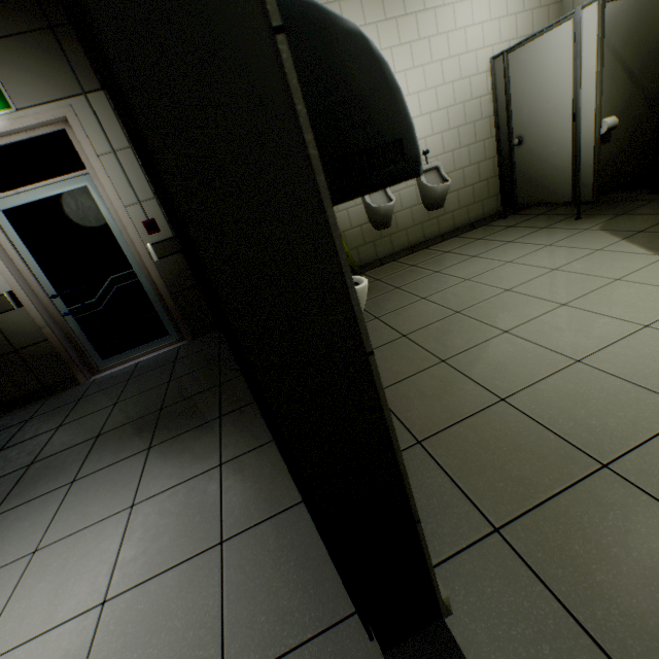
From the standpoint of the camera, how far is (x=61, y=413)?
3238 millimetres

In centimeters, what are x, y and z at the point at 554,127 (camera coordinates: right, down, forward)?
(251, -226, 368)

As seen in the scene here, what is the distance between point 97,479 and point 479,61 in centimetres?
578

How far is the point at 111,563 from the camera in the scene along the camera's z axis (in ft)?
4.96

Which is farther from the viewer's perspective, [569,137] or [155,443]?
[569,137]

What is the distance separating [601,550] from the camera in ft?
3.36

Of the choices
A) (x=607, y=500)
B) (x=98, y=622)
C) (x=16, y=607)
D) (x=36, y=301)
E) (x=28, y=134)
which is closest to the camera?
(x=607, y=500)

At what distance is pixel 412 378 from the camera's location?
82.0 inches

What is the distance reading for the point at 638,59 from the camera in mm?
3414

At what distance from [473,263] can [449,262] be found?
0.31m

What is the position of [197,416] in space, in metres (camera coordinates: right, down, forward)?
(-0.98, 0.64, 2.44)

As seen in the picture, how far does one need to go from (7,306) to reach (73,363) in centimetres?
83

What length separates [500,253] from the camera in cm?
359

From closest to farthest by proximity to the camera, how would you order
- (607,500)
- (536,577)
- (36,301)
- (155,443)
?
(536,577) < (607,500) < (155,443) < (36,301)

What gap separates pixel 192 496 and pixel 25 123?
144 inches

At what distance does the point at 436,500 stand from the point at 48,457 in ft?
9.44

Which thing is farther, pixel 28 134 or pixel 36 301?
pixel 36 301

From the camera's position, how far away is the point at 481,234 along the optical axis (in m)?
4.47

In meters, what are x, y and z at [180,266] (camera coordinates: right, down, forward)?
(-1.71, -0.73, 3.79)

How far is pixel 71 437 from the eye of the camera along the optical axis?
2.73 metres

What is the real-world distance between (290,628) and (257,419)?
1212 mm

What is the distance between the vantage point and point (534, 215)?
4.50m

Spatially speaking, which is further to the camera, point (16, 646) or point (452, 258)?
point (452, 258)
